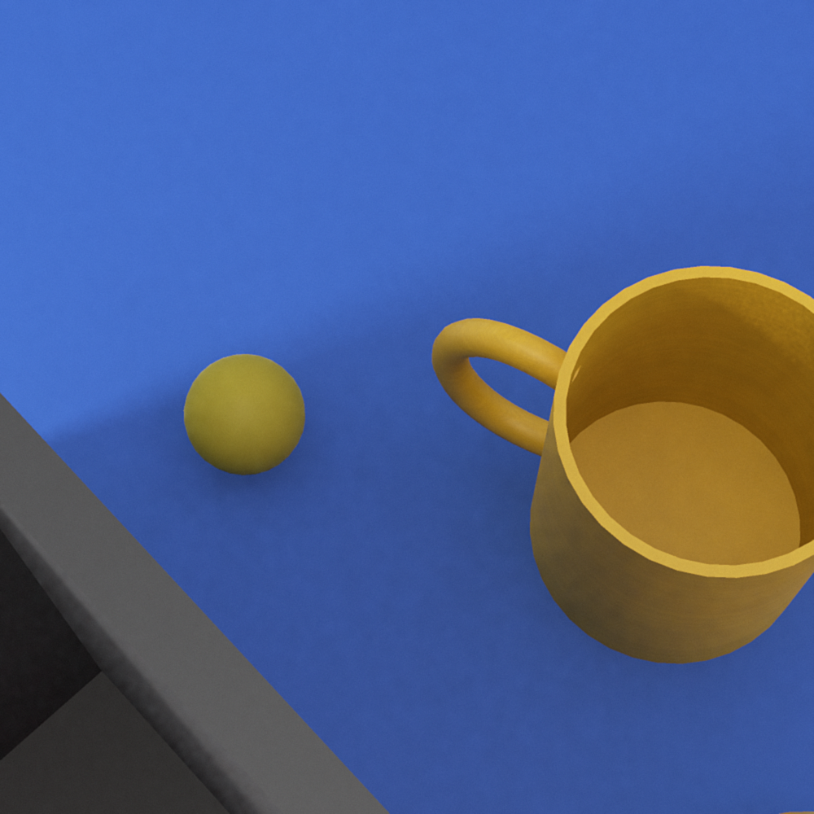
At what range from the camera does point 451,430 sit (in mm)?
549

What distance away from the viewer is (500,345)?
1.548 ft

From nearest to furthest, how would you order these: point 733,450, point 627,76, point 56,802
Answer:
point 56,802 → point 733,450 → point 627,76

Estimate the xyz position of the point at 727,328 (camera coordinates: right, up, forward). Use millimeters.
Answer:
(84, 21, 492)

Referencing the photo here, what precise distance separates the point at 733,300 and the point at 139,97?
8.36 inches

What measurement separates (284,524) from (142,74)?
15.5 centimetres

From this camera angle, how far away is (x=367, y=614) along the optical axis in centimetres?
53.0

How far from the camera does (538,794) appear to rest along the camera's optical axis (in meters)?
0.512

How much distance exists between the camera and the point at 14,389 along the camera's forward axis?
1.815 ft

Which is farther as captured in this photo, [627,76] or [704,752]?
[627,76]

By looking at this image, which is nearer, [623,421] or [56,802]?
[56,802]

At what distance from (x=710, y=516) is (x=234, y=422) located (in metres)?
0.138

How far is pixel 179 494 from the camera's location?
54.2 centimetres

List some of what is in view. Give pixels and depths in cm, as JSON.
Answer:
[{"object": "mug", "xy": [664, 457], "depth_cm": 54.2}]

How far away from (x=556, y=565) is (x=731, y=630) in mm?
49

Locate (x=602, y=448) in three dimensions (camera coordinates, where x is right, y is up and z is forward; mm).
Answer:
(57, -12, 542)

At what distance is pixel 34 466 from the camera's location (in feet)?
1.027

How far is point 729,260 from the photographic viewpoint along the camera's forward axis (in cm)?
56.8
